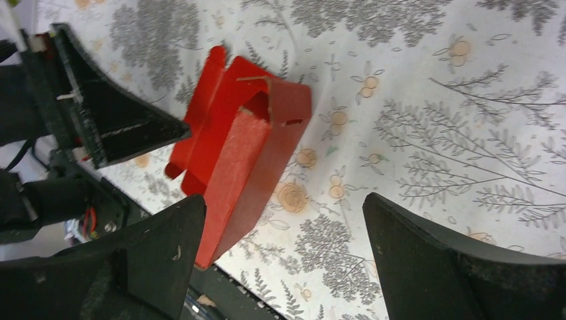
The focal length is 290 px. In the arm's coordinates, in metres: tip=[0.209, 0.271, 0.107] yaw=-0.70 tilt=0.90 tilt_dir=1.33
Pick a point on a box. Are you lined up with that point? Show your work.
Box: pixel (243, 153)
Where the gripper would land if it went straight down: (345, 175)
Error right in the picture ≈ -0.039 m
Error up in the picture ≈ 0.021 m
Picture right, in the arm's axes = (cos(yaw), sin(yaw)) = (cos(-0.70), sin(-0.70)) = (0.765, -0.644)
Picture up, in the arm's axes = (-sin(yaw), cos(yaw)) = (0.644, 0.765)
Move = error right × picture right + error up × picture up = -0.039 × (0.765, -0.644) + 0.021 × (0.644, 0.765) = (-0.016, 0.041) m
Target = tip + move = (0.209, 0.271) + (-0.016, 0.041) = (0.193, 0.312) m
Distance to move = √((-0.016)² + 0.041²) = 0.044 m
Lined up (within 0.02 m)? 0.044 ≥ 0.02, so no
